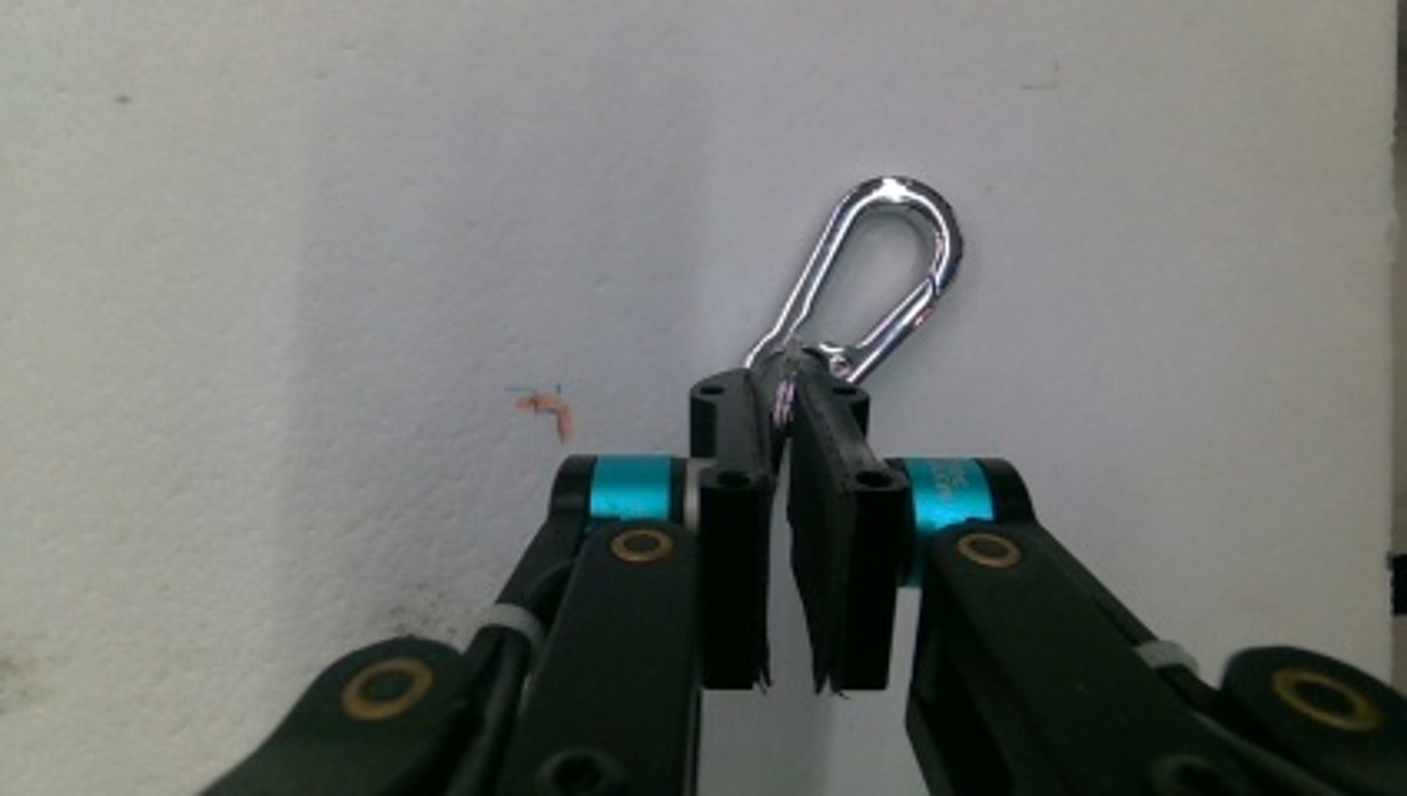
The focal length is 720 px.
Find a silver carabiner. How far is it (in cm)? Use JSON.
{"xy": [900, 197], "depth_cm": 12.4}
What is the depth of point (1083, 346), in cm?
12.7
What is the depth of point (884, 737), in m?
0.13
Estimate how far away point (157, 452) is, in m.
0.13
